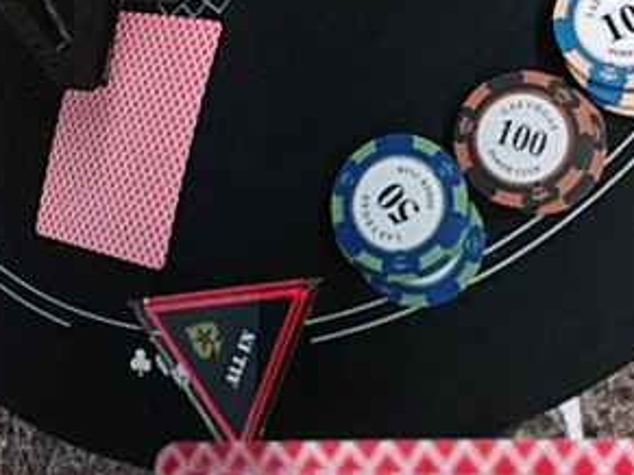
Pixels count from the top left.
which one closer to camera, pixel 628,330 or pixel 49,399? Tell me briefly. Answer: Pixel 628,330 is closer.
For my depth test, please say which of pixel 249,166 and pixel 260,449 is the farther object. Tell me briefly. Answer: The farther one is pixel 249,166.
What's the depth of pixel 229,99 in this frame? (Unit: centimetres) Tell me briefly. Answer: 25.1 centimeters.
